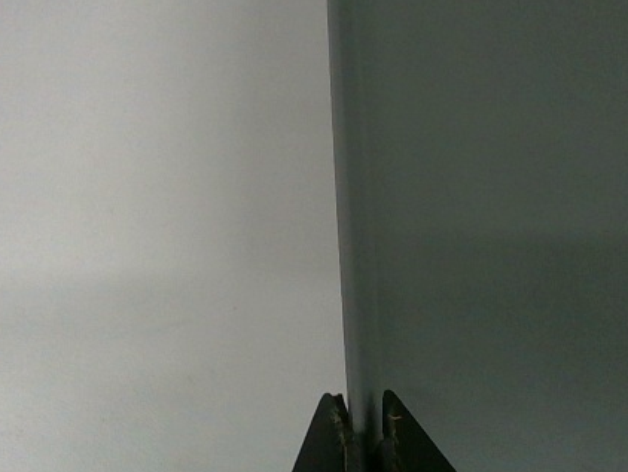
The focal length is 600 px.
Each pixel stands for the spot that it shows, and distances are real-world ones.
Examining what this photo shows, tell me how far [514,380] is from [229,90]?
0.583ft

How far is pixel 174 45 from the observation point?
0.254 metres

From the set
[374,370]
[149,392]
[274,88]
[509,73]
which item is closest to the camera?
[374,370]

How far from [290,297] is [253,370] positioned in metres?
0.030

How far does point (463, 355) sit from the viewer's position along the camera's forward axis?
0.112m

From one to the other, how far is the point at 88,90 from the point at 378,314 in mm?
177

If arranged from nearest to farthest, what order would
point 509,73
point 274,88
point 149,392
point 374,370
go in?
point 374,370 < point 509,73 < point 149,392 < point 274,88

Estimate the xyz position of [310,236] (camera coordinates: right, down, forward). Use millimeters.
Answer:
(-2, 0, 228)

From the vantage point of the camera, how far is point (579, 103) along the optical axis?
0.454 feet

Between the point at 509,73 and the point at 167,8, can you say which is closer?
the point at 509,73

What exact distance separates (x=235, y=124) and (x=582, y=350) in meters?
0.167

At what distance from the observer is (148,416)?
0.198 metres

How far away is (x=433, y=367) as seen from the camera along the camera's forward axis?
0.362 ft

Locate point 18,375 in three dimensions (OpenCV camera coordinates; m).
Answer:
(-0.101, 0.048, 0.199)

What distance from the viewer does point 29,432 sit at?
193 millimetres

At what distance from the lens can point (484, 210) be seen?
12.3 centimetres

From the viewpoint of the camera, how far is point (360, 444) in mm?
88

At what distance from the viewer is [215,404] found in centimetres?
20.1

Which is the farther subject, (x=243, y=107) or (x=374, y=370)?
(x=243, y=107)

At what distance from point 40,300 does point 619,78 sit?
7.47 inches

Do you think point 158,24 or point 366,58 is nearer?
point 366,58

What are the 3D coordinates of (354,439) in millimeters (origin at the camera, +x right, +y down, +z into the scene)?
(6, 31, 89)

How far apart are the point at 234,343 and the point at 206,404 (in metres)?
0.023
